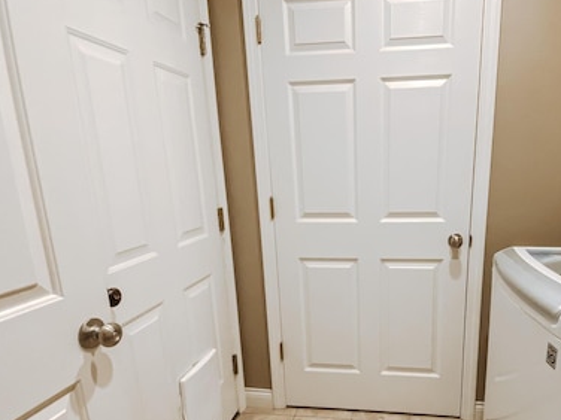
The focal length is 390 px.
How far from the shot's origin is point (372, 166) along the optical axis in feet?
5.71

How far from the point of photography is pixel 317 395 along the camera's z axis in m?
1.96

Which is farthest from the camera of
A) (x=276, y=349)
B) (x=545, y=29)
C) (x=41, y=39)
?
(x=276, y=349)

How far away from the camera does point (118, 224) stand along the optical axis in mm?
1278

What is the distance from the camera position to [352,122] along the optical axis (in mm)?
1757

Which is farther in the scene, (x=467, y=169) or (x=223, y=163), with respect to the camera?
(x=223, y=163)

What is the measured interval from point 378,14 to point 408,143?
1.76 ft

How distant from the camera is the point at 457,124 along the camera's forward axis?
1.62 m

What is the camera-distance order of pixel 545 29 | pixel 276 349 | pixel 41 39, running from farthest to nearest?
1. pixel 276 349
2. pixel 545 29
3. pixel 41 39

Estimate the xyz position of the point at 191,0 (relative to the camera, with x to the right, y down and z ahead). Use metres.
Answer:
(-0.33, -0.83, 1.81)

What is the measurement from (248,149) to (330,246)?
60cm

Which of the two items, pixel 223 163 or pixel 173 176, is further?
pixel 223 163

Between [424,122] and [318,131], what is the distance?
47cm

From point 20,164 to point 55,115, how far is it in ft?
0.41

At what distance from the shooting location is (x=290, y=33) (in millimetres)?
1821

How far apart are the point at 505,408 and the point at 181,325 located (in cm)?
120

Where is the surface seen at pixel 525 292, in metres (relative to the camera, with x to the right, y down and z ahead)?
(0.63, 0.21, 0.86)

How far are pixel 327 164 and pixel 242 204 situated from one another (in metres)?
0.47

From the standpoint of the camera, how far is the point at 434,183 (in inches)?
65.8

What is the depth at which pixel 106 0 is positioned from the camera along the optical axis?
4.29ft

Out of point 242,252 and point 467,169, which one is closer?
point 467,169

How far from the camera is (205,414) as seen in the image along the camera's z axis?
5.33 ft

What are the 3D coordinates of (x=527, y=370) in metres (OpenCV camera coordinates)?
(0.64, 0.41, 0.85)
